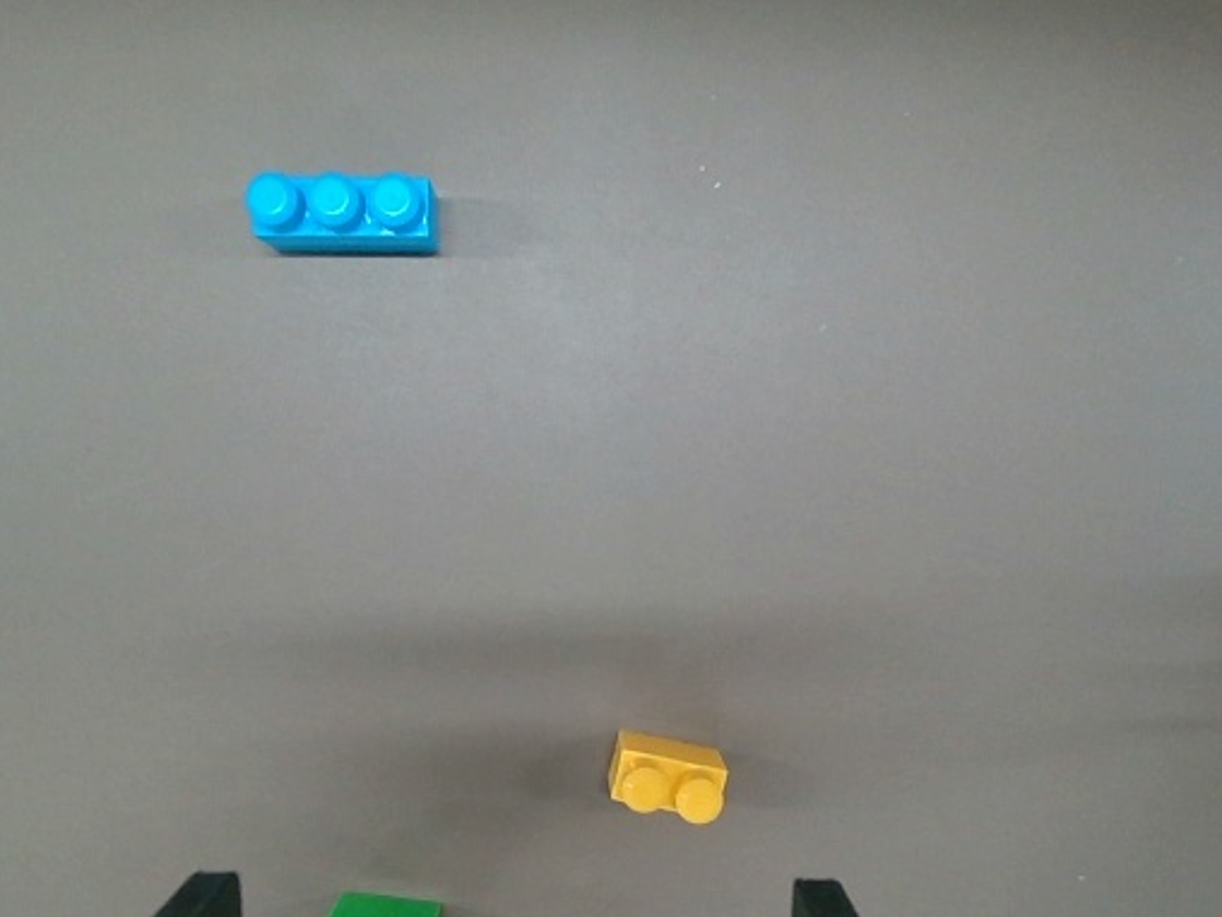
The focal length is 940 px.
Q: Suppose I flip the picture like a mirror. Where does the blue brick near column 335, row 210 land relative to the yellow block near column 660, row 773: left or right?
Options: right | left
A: right
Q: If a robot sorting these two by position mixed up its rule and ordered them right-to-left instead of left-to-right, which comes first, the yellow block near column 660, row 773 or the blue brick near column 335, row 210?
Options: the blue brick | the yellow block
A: the yellow block
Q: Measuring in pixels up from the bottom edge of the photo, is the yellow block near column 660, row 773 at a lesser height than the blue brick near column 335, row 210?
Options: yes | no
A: yes
